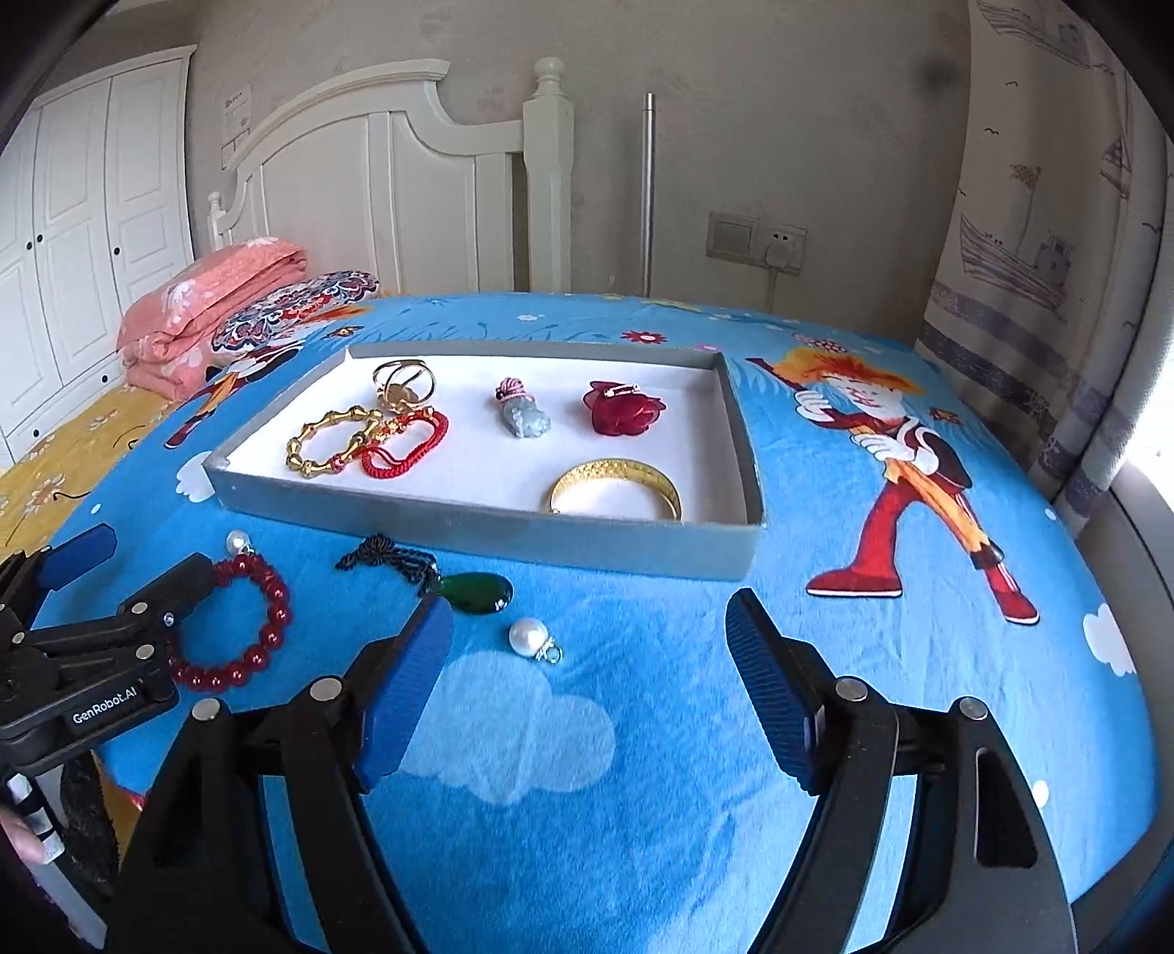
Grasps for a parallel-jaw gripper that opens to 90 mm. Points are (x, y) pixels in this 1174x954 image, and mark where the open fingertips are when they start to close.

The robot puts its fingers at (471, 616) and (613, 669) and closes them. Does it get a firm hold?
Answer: Yes

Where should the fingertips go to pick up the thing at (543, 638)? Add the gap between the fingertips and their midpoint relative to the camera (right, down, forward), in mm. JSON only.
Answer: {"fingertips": [[515, 684], [555, 612]], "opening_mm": 33, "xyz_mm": [-19, 57, 152]}

